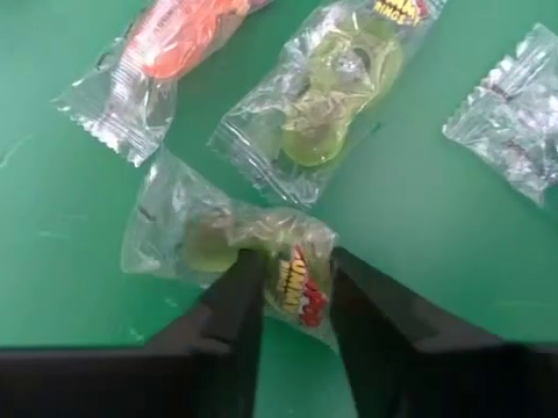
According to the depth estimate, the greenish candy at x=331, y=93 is 10 centimetres from the camera.
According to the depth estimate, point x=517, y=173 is 11 centimetres from the camera.
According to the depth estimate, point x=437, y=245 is 11 centimetres from the camera.
